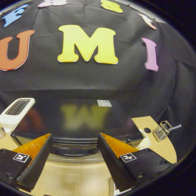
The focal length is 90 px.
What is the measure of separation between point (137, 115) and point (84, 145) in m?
0.663

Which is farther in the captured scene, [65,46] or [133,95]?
[133,95]

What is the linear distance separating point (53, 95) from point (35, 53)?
0.972 feet

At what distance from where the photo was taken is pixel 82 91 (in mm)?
495

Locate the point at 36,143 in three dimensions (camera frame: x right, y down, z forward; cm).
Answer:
(-8.0, 7.2, 8.7)

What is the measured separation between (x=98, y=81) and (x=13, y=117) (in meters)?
0.460

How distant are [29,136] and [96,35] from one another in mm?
604

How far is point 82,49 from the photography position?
0.418 m

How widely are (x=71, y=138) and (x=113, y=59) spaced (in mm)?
500

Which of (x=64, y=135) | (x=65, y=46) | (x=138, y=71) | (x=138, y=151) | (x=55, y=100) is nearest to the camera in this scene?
(x=138, y=151)

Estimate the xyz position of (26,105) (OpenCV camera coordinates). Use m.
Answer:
(-0.292, 0.032, 0.284)

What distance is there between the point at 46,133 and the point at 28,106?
0.211m

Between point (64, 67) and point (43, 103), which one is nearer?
point (43, 103)

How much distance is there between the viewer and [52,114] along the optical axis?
0.219 meters

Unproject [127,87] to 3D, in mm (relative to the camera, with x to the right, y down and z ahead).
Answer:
(196, -77, 566)

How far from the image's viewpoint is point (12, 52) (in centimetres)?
27.2

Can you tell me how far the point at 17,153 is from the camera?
4.4 cm

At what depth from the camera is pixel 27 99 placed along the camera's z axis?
1.096ft

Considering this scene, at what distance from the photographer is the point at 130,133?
19.1 cm

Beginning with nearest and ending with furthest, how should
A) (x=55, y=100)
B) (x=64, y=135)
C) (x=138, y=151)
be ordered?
(x=138, y=151)
(x=64, y=135)
(x=55, y=100)

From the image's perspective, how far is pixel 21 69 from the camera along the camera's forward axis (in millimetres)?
343

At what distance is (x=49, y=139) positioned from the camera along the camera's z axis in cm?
10.8
